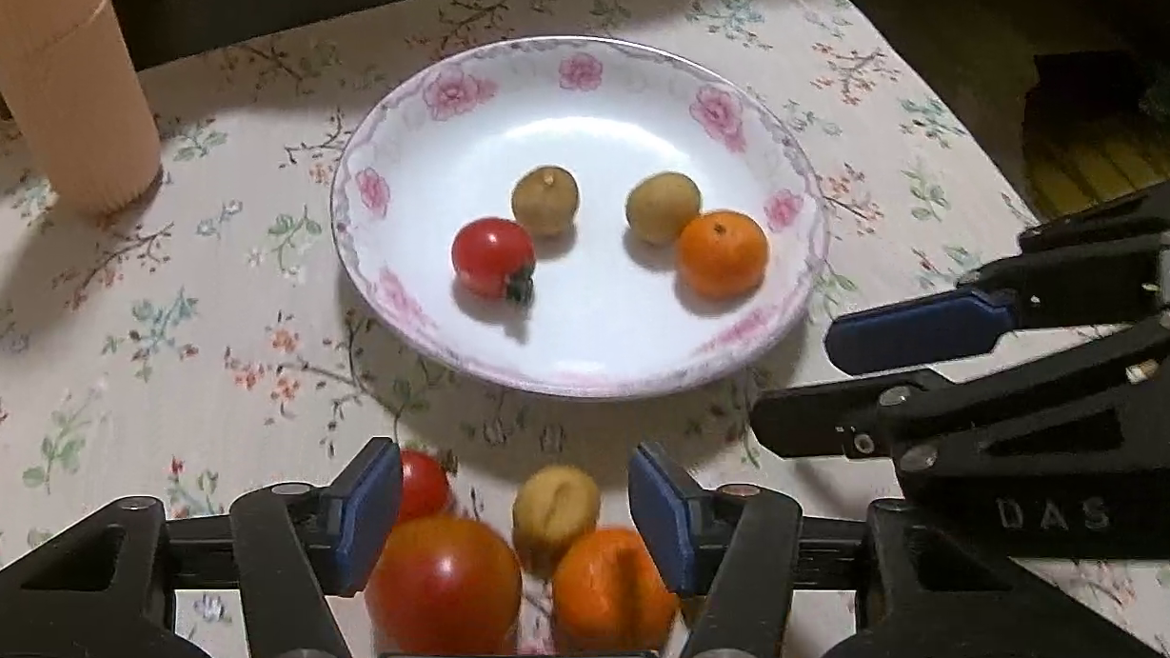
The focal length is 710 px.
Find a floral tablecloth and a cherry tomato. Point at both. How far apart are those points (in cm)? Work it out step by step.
Floral tablecloth: at (45, 336), depth: about 24.1 cm
Cherry tomato: at (492, 257), depth: about 23.3 cm
Gap across the image: about 18.4 cm
Depth gap = 24.1 - 23.3 = 0.8 cm
Distance = sqrt(gap across the image^2 + depth gap^2) = sqrt(18.4^2 + 0.8^2) = 18.4 cm
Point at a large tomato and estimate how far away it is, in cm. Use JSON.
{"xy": [445, 586], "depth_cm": 16.1}
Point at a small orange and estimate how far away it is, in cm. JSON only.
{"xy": [723, 252], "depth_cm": 23.3}
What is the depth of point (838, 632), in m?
0.182
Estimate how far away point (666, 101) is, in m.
0.297
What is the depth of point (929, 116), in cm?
32.1
